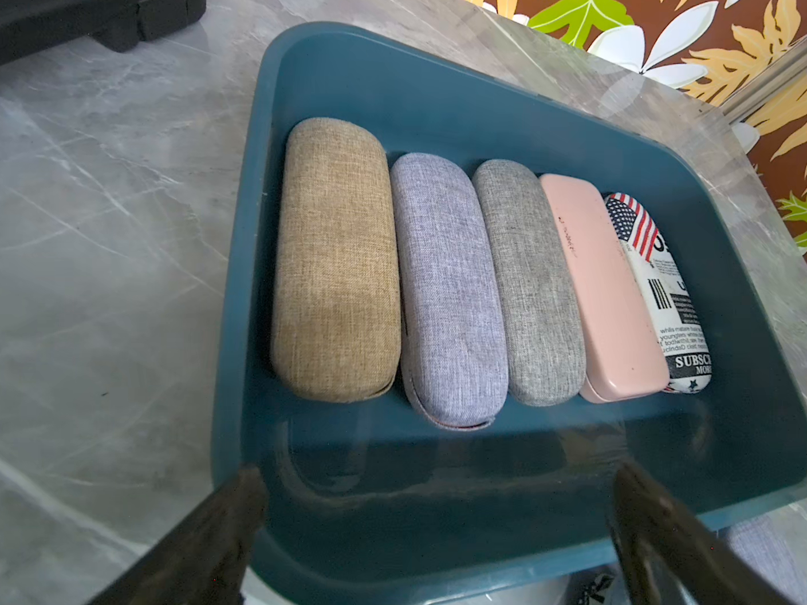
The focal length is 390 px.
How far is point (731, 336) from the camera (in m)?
0.30
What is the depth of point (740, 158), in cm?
60.0
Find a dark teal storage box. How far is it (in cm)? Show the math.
Position in the image: (418, 514)
Opposite edges: (423, 53), (541, 579)
Size in the image = √((541 − 423)² + (579 − 53)²) = 539 px
Actual size ≈ 24.8 cm
Depth = focal length × actual size ÷ size in the image = 390 × 24.8 ÷ 539 = 17.9 cm
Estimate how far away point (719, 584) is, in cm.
6.1
